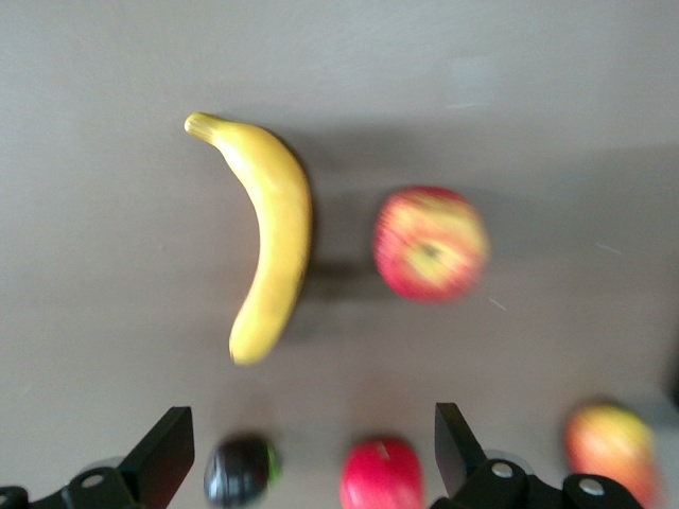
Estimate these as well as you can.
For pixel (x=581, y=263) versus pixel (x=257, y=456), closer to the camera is pixel (x=581, y=263).
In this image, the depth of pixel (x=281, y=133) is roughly 28.5cm.
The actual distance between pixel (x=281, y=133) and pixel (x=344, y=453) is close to 30.0cm.
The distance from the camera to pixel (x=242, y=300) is 33.7cm.
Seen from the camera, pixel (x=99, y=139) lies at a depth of 29.2cm.
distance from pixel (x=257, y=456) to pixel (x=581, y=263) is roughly 31.8cm
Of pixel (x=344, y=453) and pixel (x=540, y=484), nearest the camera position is pixel (x=540, y=484).
